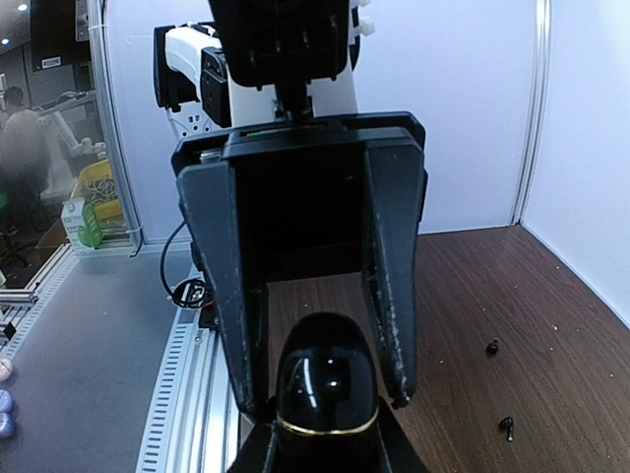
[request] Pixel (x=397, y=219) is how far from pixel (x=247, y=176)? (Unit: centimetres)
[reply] approx. 5.4 cm
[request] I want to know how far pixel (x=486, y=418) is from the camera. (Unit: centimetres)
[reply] approx. 35.2 cm
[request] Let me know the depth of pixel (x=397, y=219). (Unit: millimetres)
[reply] approx. 95 mm
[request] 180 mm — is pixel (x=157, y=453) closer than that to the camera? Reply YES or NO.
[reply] NO
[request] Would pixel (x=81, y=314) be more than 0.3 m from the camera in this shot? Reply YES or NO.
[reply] YES
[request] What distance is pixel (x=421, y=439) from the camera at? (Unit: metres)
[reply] approx. 0.339 m
